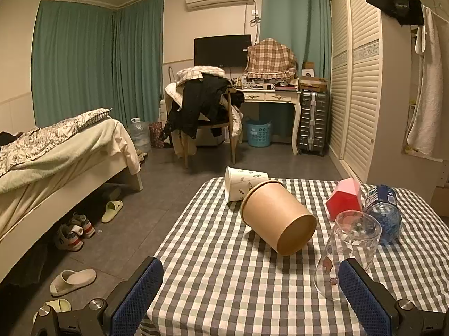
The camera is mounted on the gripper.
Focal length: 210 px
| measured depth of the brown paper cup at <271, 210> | 29.2 cm |
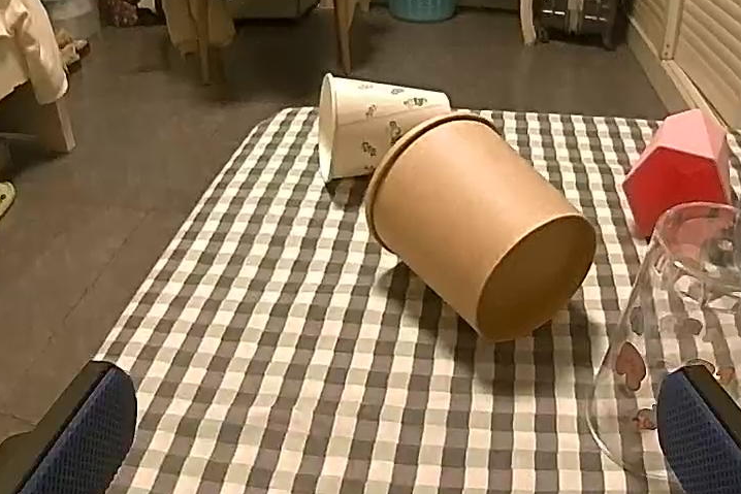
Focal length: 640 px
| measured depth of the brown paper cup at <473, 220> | 27.9 cm |
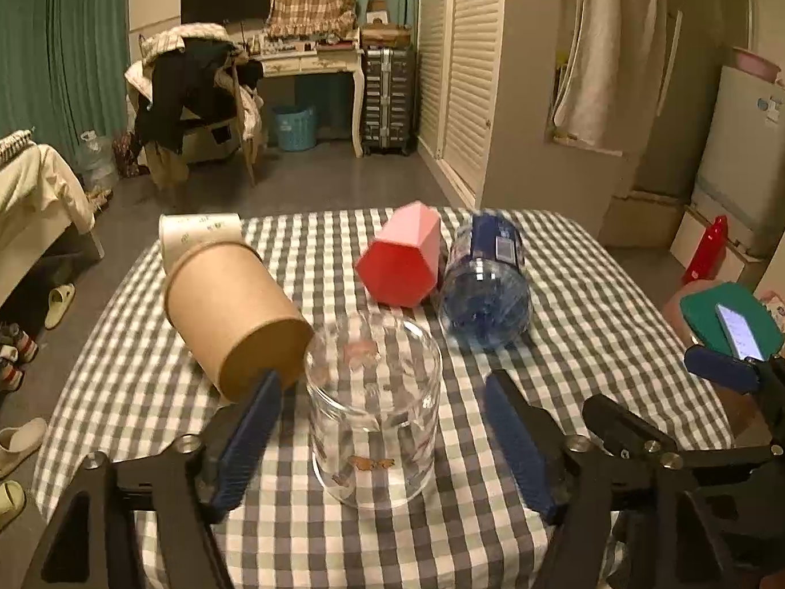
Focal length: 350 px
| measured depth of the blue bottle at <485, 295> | 24.3 cm |
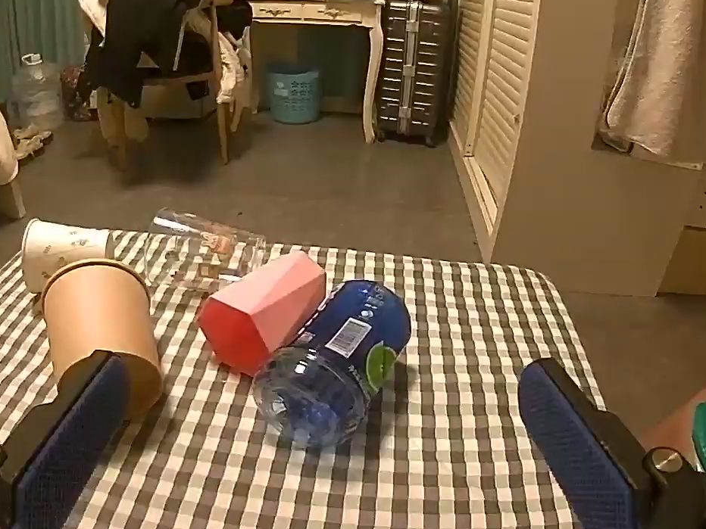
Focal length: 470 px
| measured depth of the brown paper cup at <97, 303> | 28.2 cm |
